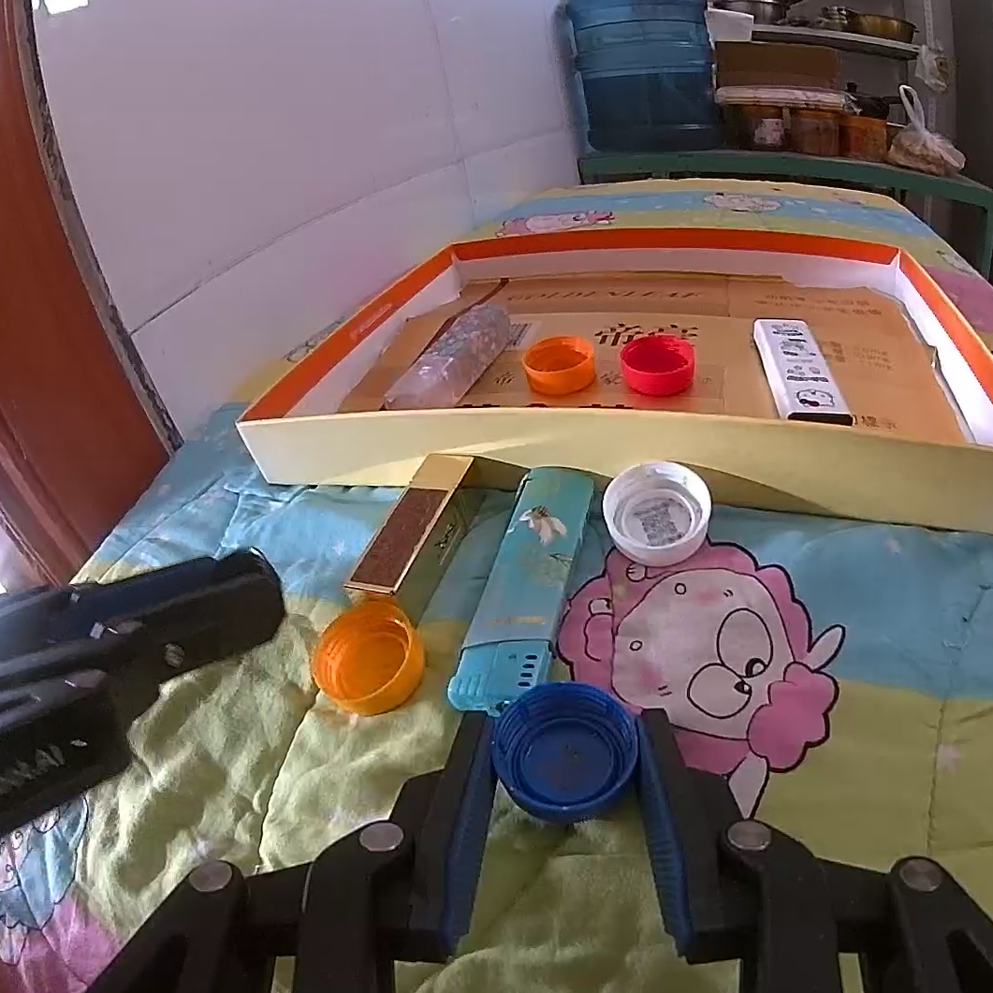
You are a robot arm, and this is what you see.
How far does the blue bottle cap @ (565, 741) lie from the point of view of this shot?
12.1 cm.
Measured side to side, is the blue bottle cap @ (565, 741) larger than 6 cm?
No.
